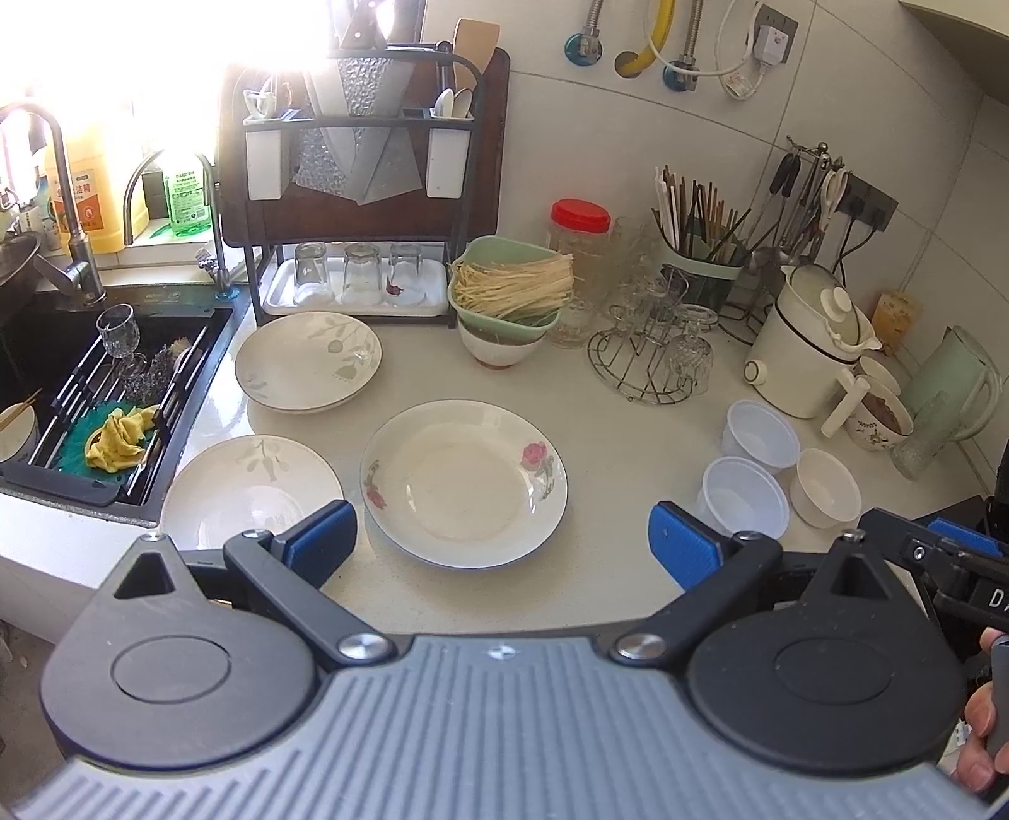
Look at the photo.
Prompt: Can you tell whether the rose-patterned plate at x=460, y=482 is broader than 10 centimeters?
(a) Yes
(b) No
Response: a

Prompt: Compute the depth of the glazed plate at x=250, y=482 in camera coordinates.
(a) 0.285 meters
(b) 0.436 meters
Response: b

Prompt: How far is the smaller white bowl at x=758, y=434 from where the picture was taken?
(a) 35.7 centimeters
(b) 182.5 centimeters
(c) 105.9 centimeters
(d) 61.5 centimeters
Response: d

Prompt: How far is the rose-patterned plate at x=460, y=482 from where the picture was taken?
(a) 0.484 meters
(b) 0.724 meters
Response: a

